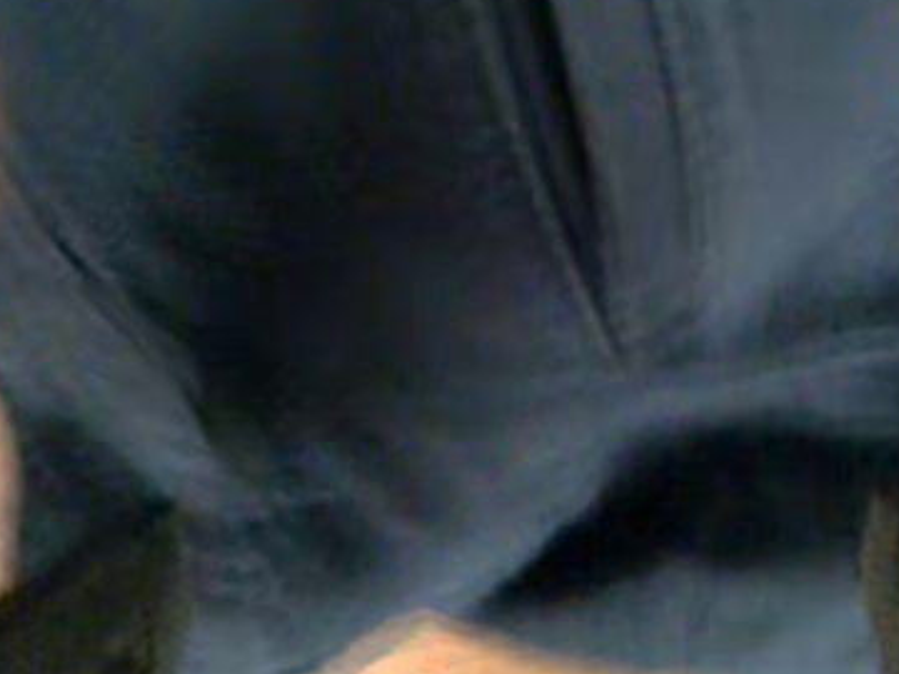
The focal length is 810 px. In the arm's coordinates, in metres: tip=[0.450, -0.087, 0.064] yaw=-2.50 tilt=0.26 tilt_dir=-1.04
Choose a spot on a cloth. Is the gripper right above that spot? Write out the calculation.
Cloth: at (665, 168)
Going straight down, the gripper lands at: (517, 330)
Offset right in the image ≈ 0.031 m
Offset up in the image ≈ 0.037 m
Image right, in the arm's axes = (cos(yaw), sin(yaw)) = (cos(-2.50), sin(-2.50)) = (-0.801, -0.598)
Image up, in the arm's axes = (-sin(yaw), cos(yaw)) = (0.598, -0.801)
Move = offset right · image right + offset up · image up = 0.031 · (-0.801, -0.598) + 0.037 · (0.598, -0.801) = (-0.003, -0.048) m
Goal = tip + move = (0.450, -0.087) + (-0.003, -0.048) = (0.447, -0.135) m
Length of the move = √((-0.003)² + (-0.048)²) = 0.048 m
Lined up (within 0.02 m)? 0.048 ≥ 0.02, so no
